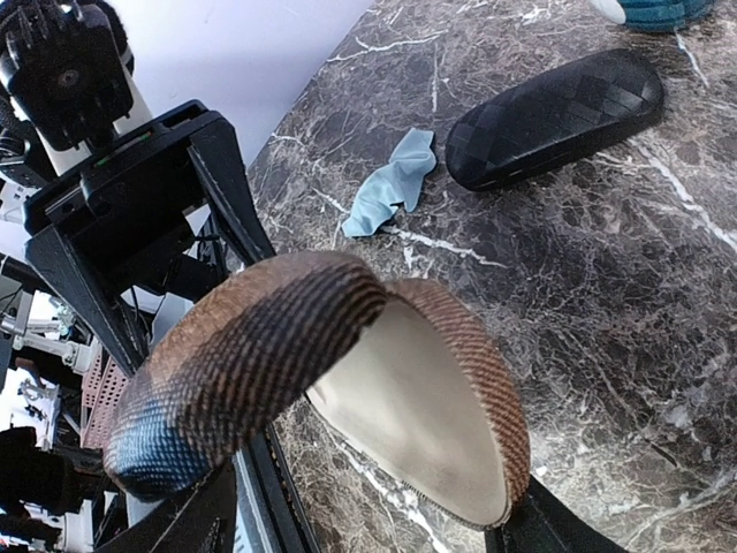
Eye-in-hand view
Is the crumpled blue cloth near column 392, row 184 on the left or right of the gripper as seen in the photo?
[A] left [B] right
B
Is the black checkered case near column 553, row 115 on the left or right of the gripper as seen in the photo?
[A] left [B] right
B
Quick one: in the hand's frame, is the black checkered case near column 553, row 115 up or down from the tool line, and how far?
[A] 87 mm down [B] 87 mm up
B
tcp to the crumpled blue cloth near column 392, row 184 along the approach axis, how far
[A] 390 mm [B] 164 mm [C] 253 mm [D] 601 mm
C
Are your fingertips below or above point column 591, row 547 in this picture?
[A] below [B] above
B
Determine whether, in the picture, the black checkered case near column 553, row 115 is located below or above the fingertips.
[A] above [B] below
A
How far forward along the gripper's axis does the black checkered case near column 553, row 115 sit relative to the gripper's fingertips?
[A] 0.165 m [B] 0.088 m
A
